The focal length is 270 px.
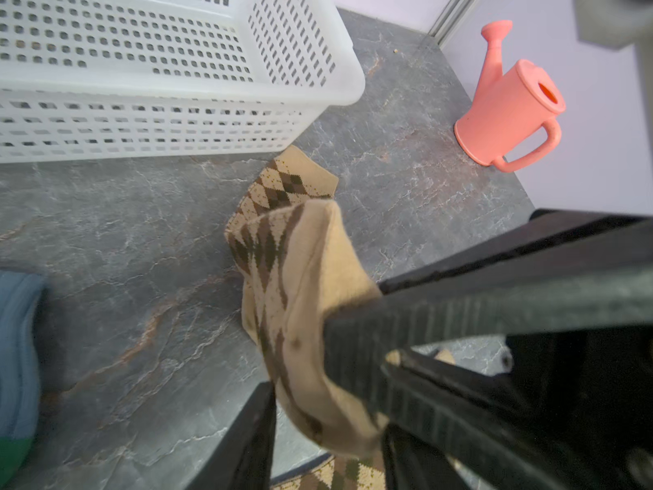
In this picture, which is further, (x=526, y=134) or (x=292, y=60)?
(x=526, y=134)

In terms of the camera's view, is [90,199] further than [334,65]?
No

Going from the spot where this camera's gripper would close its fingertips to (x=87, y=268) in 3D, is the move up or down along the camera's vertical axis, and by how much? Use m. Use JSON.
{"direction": "up", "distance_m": 0.034}

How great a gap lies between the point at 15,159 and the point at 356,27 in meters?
0.498

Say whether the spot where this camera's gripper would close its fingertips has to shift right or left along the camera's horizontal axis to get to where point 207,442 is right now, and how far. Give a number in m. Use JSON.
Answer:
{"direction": "left", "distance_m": 0.077}

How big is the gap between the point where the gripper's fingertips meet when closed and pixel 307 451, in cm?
14.0

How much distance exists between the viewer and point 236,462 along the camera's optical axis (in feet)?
0.203

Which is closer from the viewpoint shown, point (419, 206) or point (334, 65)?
point (334, 65)

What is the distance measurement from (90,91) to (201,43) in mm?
224

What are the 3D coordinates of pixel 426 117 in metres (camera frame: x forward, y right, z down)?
(0.460, 0.166, -0.199)

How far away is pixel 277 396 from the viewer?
0.306 ft

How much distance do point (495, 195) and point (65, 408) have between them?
546 millimetres

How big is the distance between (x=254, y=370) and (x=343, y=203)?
182mm

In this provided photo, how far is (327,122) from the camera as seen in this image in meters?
0.350

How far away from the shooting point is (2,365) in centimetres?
14.0

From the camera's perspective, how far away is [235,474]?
0.059 metres

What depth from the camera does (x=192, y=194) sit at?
240 millimetres

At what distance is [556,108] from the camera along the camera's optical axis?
1.254 feet

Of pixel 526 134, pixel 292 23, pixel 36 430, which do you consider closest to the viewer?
pixel 36 430

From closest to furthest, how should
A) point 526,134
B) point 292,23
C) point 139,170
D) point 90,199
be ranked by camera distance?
1. point 90,199
2. point 139,170
3. point 292,23
4. point 526,134

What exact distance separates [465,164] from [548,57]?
0.255 meters

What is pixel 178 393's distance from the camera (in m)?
0.183

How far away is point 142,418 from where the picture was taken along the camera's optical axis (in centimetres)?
17.1

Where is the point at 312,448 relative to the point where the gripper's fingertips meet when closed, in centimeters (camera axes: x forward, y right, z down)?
(10.8, -0.9, 9.0)

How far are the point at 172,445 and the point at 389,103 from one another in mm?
456

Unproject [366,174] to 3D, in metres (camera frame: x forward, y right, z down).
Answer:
(0.343, 0.050, -0.082)

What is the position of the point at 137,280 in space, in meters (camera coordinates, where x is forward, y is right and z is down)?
(0.198, -0.137, 0.024)
